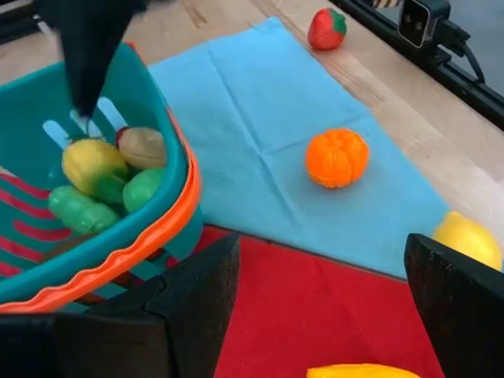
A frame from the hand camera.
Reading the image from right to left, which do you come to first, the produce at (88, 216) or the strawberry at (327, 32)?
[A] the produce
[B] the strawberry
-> B
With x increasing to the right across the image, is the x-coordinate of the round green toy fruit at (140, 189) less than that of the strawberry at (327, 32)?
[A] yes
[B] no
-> A
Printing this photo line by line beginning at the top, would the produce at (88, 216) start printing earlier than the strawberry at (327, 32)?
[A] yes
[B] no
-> B
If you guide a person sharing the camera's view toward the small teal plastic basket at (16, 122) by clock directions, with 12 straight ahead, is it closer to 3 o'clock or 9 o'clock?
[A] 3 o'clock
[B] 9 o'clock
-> B
